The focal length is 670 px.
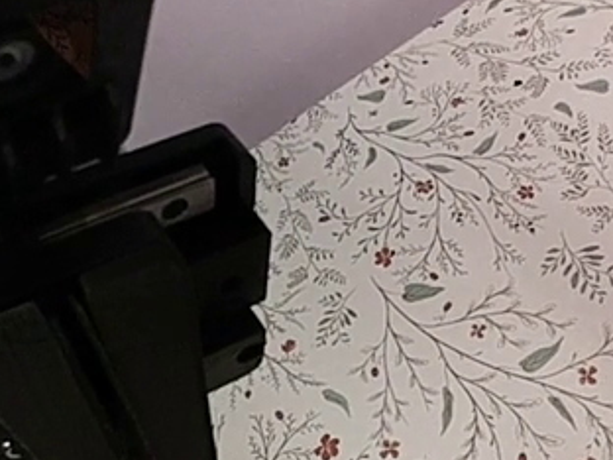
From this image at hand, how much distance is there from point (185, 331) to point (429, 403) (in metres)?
0.359

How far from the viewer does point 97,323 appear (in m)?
0.109

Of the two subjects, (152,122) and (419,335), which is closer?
(419,335)

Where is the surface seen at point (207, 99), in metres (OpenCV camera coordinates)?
(-0.106, -0.143, 0.716)

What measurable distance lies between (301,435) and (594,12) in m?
0.496

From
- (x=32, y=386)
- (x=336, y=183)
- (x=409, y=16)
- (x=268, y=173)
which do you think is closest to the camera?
(x=32, y=386)

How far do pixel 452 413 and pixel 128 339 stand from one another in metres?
0.361

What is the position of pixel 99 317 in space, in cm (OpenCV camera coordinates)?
(-3.5, 1.5, 11.0)

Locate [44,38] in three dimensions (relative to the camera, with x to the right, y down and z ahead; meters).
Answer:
(-0.028, -0.021, 0.067)

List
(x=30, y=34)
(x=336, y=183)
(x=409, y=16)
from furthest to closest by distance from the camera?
(x=409, y=16) → (x=336, y=183) → (x=30, y=34)

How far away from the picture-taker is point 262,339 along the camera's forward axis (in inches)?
6.61

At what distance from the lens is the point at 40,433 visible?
0.098 metres

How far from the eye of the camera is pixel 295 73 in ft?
2.449

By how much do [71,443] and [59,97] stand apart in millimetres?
56

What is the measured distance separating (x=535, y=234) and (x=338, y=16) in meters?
0.364

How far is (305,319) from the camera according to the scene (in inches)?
21.02

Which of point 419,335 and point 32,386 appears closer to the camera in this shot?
point 32,386

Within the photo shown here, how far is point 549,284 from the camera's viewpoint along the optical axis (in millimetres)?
461

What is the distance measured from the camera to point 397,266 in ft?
1.741

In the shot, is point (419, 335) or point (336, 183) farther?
point (336, 183)

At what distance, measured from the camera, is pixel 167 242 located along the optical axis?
12.1 cm

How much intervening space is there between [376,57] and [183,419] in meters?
0.721

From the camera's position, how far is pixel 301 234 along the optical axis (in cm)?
59.9
